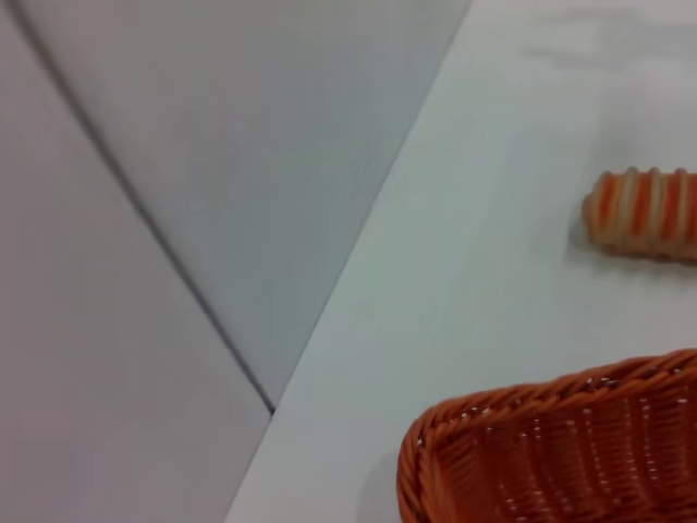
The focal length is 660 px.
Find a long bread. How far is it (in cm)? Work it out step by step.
Position in the image: (645, 214)
Edges: (638, 256), (640, 171)
Apparent span = √((640 − 638)² + (256 − 171)²) = 85 px
Physical span ≈ 5.6 cm
Depth = focal length × physical span / apparent span = 660 × 5.6 / 85 = 43.5 cm
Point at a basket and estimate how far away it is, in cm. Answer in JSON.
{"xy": [566, 459], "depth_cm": 33.7}
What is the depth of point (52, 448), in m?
0.264
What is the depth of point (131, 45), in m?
0.254
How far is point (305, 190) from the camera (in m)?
0.413
